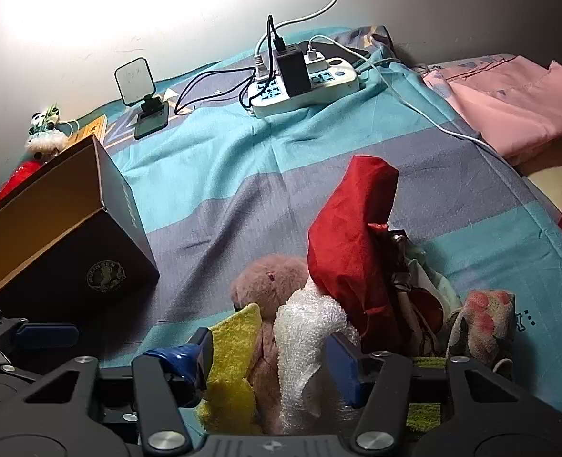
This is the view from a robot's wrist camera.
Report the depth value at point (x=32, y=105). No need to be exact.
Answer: 25in
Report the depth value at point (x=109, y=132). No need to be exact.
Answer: 26in
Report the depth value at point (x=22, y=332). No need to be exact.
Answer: 7in
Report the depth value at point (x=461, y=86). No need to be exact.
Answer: 22in
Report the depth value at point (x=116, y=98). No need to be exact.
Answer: 27in
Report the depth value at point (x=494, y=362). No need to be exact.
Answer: 8in
